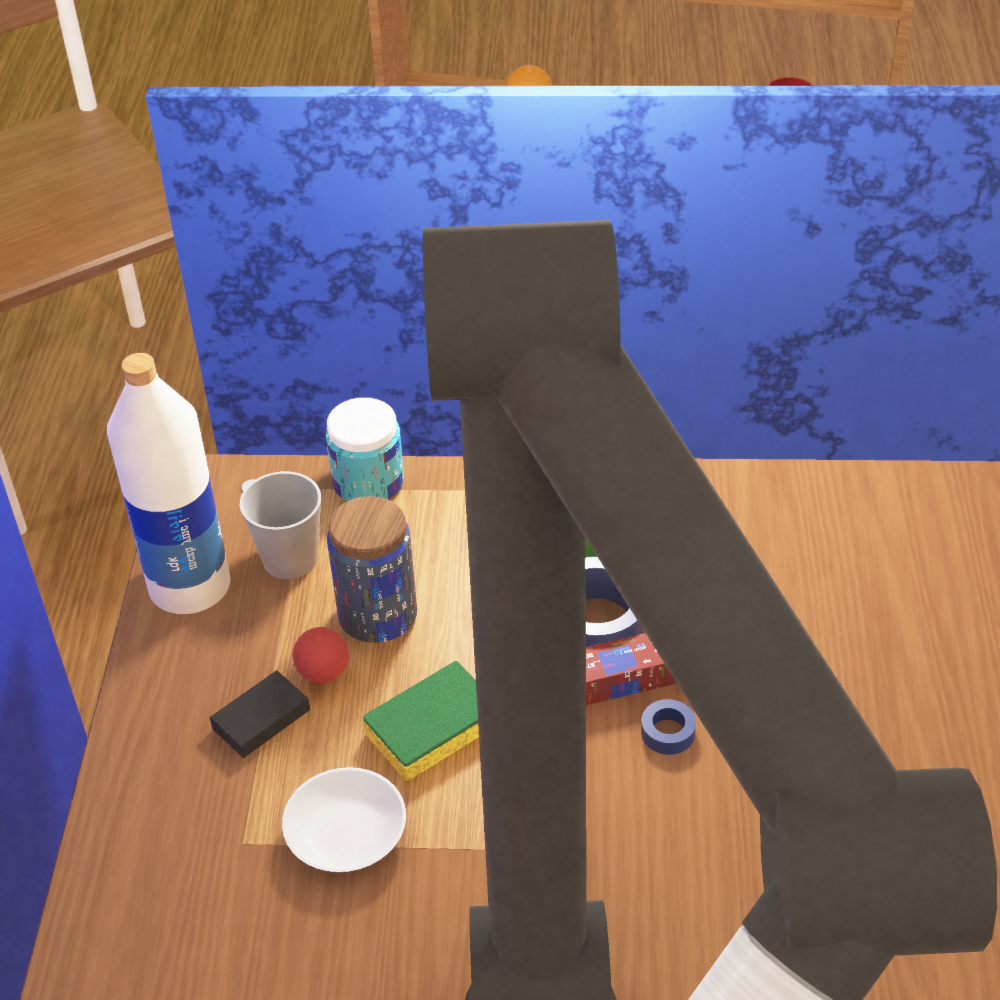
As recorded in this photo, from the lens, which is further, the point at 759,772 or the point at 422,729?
the point at 422,729

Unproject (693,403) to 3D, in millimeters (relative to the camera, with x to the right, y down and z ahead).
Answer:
(253, -126, 2236)

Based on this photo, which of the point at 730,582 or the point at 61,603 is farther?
the point at 61,603

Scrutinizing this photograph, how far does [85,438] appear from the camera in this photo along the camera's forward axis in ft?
9.645

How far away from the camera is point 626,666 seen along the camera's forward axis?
1.694m

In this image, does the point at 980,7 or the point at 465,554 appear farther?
the point at 980,7

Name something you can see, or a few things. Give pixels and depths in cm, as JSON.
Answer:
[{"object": "bottle", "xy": [167, 491], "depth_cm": 168.0}]

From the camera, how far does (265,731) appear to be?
167.6 cm

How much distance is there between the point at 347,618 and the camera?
5.752ft

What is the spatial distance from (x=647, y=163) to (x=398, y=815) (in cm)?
82.2

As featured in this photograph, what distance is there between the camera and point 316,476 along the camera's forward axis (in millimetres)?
1948

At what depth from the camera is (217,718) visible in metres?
1.684

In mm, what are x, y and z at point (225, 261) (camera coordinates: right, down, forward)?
(-337, -293, 2101)

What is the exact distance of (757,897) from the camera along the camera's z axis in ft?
5.085

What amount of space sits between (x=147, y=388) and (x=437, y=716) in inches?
16.54

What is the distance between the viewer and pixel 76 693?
2.548 meters

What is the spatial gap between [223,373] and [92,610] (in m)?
0.611

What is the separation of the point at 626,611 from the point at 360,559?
0.297 meters
